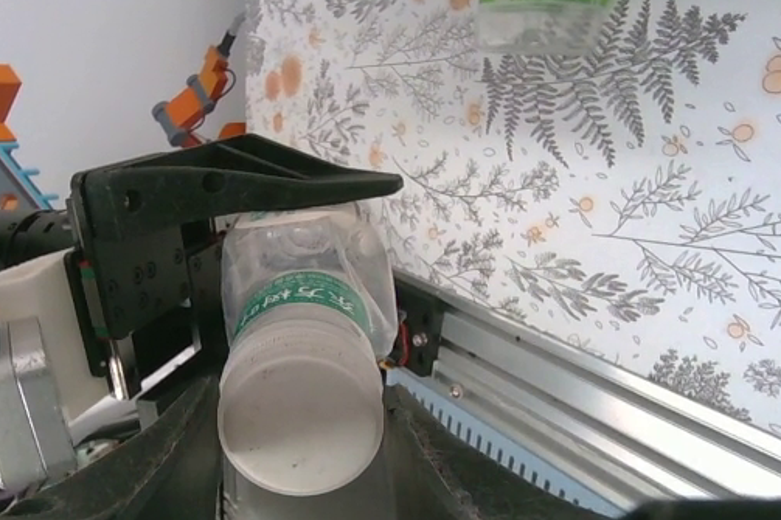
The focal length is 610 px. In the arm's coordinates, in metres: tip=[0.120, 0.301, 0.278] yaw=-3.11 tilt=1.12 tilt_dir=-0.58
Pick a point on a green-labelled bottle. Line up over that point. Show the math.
Green-labelled bottle: pixel (306, 305)
Where the gripper would land: (304, 397)
Error right in the picture ≈ -0.017 m
Error up in the picture ≈ 0.018 m
Picture right, in the arm's axes = (cos(yaw), sin(yaw)) = (cos(-3.11), sin(-3.11)) = (-1.000, -0.032)
Picture up, in the arm's axes = (-sin(yaw), cos(yaw)) = (0.032, -1.000)
Move = error right × picture right + error up × picture up = -0.017 × (-1.000, -0.032) + 0.018 × (0.032, -1.000) = (0.018, -0.017) m
New position = tip + move = (0.120, 0.301) + (0.018, -0.017) = (0.138, 0.284) m
Distance to move = √(0.018² + (-0.017)²) = 0.025 m
Lined up before the move (within 0.02 m)? 0.025 ≥ 0.02, so no
